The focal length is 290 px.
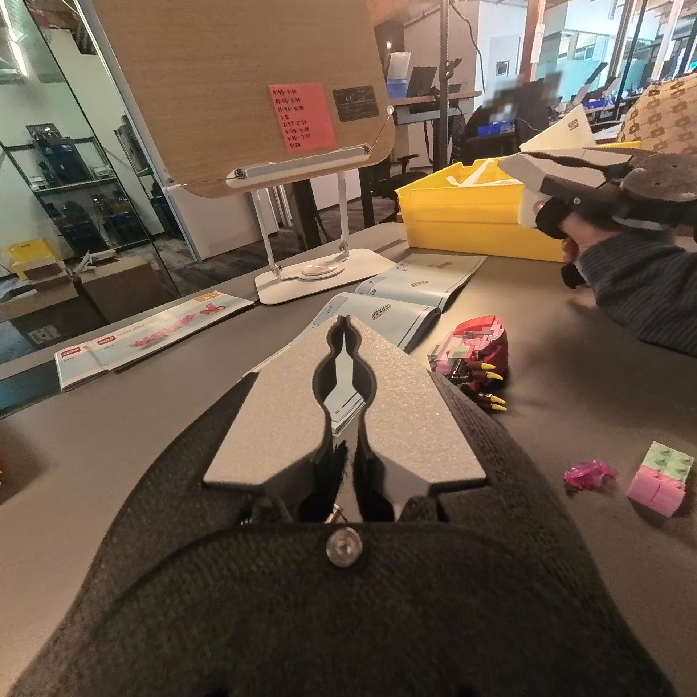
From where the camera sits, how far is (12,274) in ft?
15.305

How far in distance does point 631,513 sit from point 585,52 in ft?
26.485

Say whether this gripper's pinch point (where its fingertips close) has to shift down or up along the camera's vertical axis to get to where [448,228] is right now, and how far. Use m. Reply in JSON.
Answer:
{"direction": "up", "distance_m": 0.180}

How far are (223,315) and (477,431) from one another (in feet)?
1.328

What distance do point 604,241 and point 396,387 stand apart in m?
0.270

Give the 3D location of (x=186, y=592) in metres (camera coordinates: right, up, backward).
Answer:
(-0.025, -0.037, -0.045)

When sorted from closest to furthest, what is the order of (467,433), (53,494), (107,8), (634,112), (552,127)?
(467,433) < (53,494) < (107,8) < (552,127) < (634,112)

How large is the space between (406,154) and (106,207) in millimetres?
4743

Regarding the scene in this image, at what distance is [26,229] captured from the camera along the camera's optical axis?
4502 millimetres

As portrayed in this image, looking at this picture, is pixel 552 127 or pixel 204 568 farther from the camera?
pixel 552 127

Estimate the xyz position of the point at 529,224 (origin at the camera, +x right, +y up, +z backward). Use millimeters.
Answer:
(179, 123, -290)

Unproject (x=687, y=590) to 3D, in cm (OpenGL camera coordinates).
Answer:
(13.7, -9.8, -11.9)

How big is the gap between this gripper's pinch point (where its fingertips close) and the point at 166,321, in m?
0.388

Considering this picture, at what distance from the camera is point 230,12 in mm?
348

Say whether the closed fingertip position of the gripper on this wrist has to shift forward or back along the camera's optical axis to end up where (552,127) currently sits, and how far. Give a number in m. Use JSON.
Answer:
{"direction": "forward", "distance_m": 0.295}

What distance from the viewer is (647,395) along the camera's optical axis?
0.652 ft

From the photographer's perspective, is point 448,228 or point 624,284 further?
point 448,228

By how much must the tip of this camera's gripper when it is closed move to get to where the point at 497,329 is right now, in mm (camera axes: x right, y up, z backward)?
(116, 0, -76)

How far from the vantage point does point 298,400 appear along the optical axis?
86 mm

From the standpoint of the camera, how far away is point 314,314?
1.258 ft

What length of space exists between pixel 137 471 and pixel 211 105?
408 mm

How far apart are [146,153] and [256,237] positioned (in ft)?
4.658

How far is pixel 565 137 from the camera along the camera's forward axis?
444 millimetres

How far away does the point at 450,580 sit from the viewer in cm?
4.6

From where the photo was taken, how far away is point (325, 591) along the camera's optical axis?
45 mm

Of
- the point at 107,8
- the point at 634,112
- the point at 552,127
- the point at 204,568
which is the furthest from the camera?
the point at 634,112

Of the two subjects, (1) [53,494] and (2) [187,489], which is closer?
(2) [187,489]
